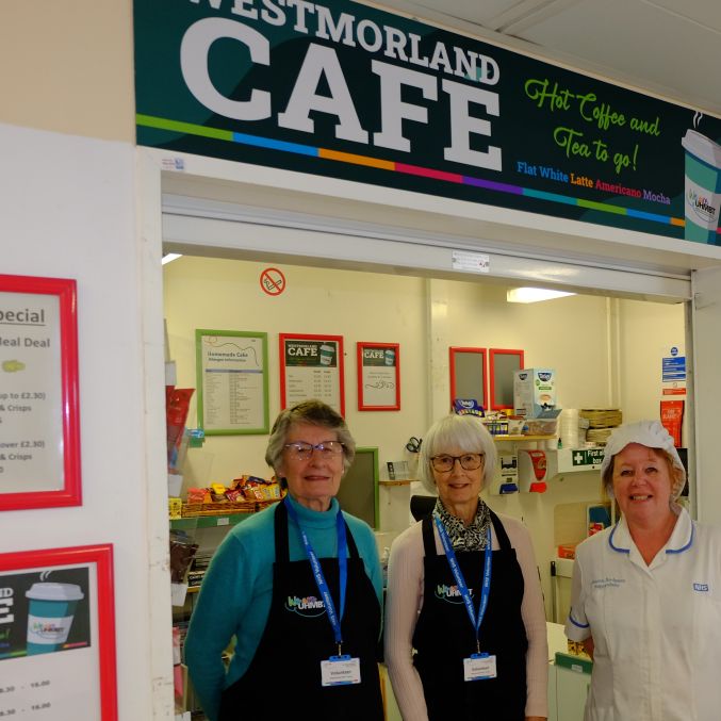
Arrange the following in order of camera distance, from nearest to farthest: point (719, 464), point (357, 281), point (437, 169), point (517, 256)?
point (437, 169)
point (517, 256)
point (719, 464)
point (357, 281)

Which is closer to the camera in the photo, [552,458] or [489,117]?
[489,117]

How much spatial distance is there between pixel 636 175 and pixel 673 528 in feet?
3.46

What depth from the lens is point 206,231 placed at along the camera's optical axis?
5.51 ft

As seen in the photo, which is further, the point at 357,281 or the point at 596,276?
the point at 357,281

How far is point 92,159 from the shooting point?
139cm

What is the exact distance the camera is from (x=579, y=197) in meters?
2.15

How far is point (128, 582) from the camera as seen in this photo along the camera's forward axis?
139 centimetres

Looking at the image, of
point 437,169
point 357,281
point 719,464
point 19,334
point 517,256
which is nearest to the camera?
point 19,334

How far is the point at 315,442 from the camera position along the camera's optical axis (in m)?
2.13

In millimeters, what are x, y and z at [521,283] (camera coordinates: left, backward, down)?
(-485, -2297, -231)

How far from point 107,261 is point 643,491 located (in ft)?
5.27

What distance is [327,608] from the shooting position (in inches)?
78.2

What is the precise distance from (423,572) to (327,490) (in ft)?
1.27

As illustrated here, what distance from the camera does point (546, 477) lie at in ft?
18.4

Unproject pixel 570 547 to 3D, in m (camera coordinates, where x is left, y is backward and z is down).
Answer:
(-1.60, -5.82, 1.43)

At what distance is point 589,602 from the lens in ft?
7.30

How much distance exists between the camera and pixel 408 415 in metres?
5.30

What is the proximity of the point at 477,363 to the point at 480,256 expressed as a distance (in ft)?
11.6

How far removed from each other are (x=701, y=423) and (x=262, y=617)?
1714 mm

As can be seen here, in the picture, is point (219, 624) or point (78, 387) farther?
point (219, 624)

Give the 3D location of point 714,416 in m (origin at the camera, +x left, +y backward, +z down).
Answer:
(-1.25, -2.69, 0.20)

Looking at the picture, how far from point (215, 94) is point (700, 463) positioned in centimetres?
212
